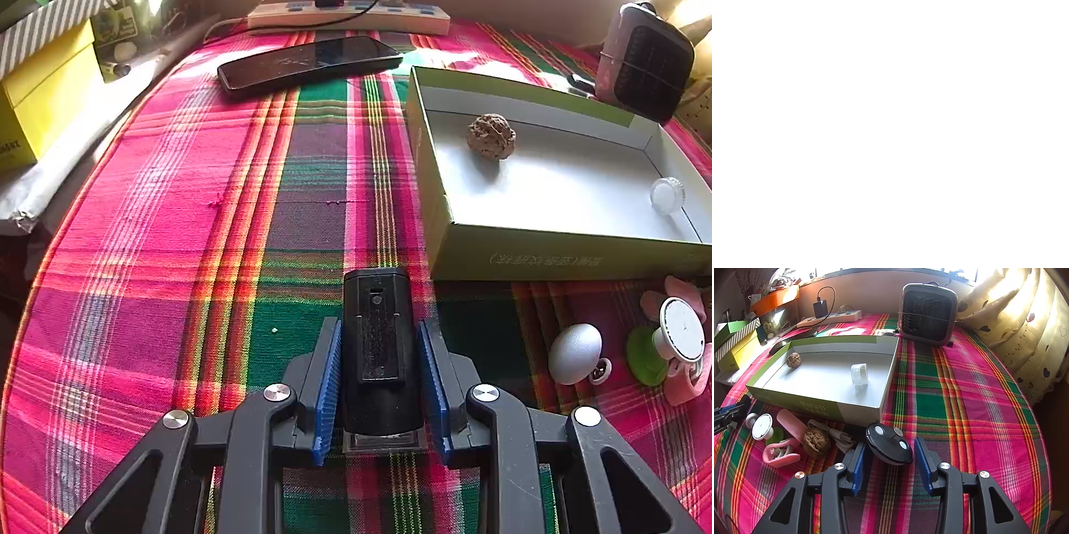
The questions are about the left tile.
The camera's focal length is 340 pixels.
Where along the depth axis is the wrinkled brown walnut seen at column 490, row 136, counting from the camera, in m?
0.182 m.
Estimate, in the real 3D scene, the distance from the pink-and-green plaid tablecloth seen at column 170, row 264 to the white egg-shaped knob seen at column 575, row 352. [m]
Around 0.177 m, point to point.
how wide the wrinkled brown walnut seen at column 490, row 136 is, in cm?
Best guess: 3.0 cm.
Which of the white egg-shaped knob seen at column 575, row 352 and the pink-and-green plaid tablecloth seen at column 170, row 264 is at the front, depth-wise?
Closer: the white egg-shaped knob
